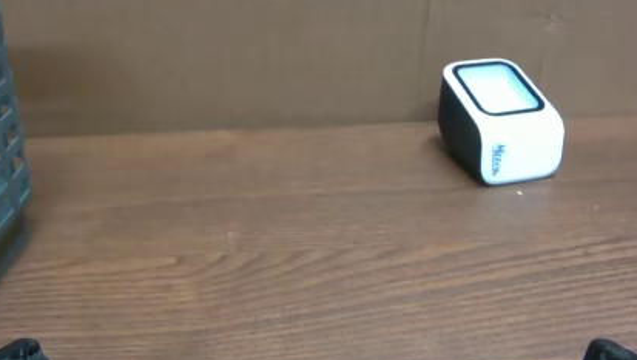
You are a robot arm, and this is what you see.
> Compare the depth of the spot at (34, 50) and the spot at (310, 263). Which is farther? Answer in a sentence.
The spot at (34, 50), it's more distant.
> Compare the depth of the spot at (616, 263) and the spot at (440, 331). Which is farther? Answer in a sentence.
The spot at (616, 263), it's more distant.
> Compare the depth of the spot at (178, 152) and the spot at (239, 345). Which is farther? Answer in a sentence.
The spot at (178, 152), it's more distant.
